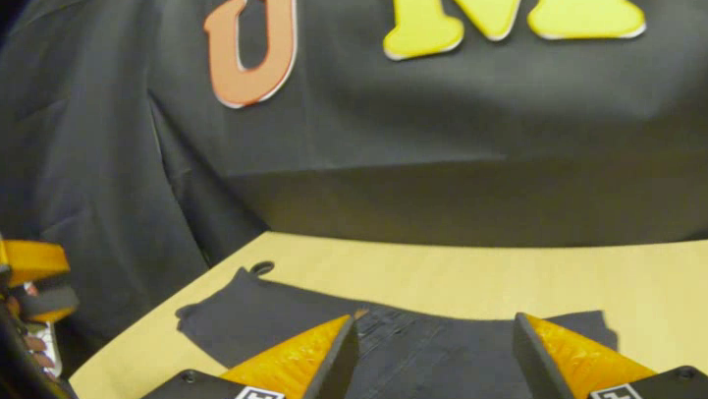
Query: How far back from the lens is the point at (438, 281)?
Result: About 17.1 inches.
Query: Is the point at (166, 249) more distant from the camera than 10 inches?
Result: Yep.
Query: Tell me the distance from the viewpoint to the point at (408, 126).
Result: About 17.7 inches.
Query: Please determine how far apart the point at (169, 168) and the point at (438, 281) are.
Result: About 27.5 inches.
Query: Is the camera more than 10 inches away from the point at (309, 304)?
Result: Yep.
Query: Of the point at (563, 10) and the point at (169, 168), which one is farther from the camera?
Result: The point at (169, 168).
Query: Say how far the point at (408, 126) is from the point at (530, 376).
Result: About 16.2 inches.
